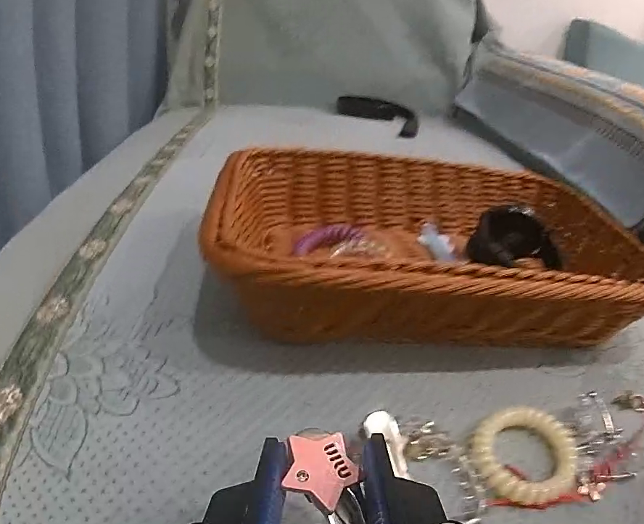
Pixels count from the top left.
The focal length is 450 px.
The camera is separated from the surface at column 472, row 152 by seventy-five centimetres.
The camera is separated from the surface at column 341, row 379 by twenty-two centimetres.
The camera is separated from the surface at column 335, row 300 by twenty centimetres.
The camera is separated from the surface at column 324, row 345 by twenty-four centimetres.
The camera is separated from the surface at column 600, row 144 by sixty centimetres.
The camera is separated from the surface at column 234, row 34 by one hundred two centimetres.
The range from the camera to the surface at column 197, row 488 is sixteen centimetres.
